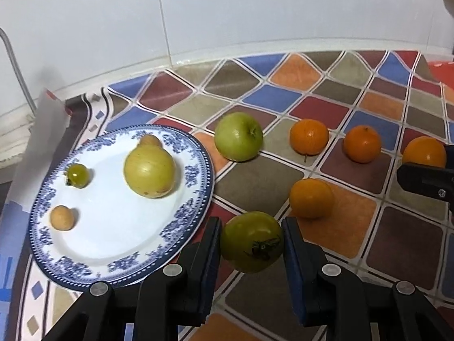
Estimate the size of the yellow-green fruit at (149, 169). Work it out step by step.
True size ≈ 4.7 cm
Edges: (146, 197), (152, 144)
Size in the image = sqrt((152 - 146)^2 + (197 - 144)^2) = 53 px
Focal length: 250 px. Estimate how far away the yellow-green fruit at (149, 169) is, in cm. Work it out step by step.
Distance = focal length * true size / size in the image = 250 * 4.7 / 53 = 22.2 cm
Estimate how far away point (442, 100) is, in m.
0.359
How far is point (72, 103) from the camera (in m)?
0.337
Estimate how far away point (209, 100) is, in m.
0.364
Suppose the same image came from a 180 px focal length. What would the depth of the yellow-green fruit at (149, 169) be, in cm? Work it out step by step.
Distance = focal length * true size / size in the image = 180 * 4.7 / 53 = 16.0 cm
